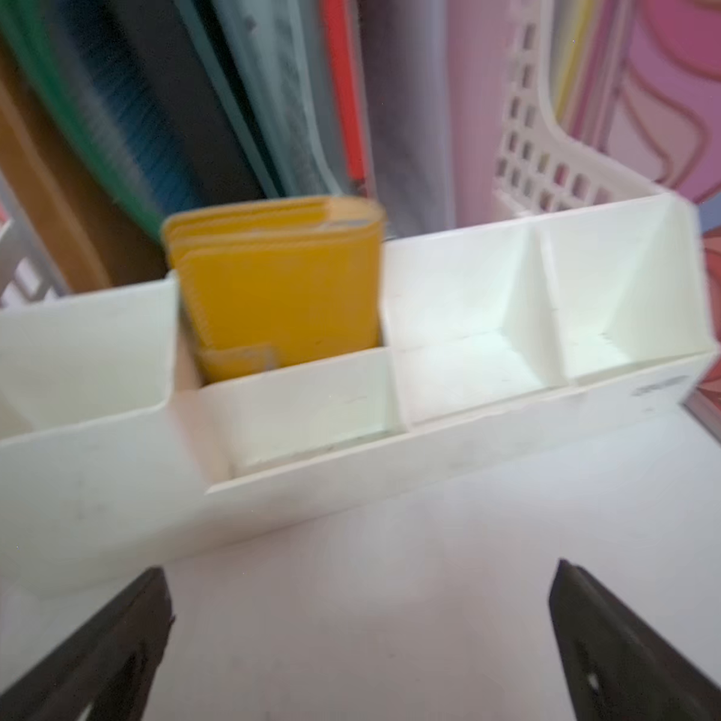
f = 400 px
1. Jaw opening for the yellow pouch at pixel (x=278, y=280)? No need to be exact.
71 millimetres
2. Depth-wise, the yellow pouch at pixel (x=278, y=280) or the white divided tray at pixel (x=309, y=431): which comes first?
the yellow pouch
